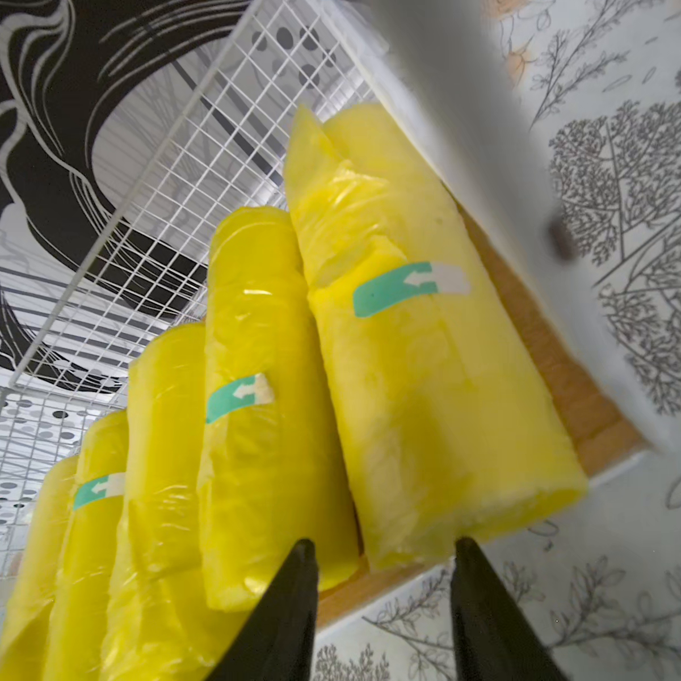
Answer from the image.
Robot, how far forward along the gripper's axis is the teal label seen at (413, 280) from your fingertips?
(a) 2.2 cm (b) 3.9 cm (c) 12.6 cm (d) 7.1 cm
a
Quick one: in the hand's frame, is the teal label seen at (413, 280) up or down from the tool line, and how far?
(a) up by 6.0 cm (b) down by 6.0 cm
a
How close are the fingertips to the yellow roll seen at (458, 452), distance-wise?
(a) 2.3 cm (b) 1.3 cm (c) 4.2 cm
c
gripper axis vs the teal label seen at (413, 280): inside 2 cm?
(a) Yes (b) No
b
